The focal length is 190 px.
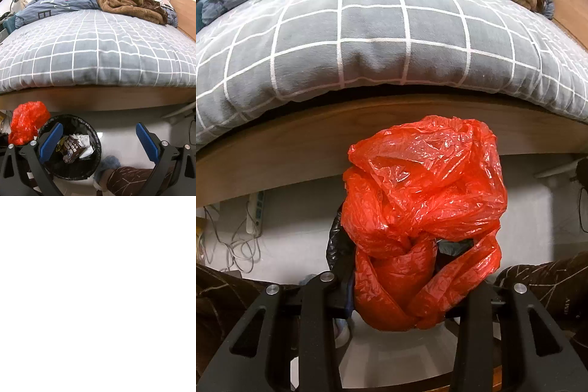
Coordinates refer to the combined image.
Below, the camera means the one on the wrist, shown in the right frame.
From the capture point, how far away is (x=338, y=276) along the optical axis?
7.7cm

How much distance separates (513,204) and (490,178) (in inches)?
26.63

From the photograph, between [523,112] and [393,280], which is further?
[523,112]

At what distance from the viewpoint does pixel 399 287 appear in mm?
73

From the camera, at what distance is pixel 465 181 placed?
0.251 feet

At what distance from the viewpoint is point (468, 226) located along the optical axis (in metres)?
0.07

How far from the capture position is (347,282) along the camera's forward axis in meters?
0.07

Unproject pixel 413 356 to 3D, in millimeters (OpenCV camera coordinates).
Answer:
(72, 555, 461)

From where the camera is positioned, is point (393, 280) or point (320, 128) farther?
point (320, 128)

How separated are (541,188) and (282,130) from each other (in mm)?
917

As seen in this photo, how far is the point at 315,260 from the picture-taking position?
0.53 m

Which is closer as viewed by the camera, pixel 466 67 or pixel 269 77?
pixel 269 77

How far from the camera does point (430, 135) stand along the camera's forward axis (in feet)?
0.27

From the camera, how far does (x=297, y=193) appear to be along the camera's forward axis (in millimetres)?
565

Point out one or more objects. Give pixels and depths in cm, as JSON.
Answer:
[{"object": "knotted red plastic bag", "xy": [424, 205], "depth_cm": 7.3}, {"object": "black-lined trash bin", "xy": [336, 241], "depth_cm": 29.3}]

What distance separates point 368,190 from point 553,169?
31.34 inches

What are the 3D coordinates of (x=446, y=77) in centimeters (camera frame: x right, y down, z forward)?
(4.3, -9.5, 12.2)

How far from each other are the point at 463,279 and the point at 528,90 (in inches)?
7.84
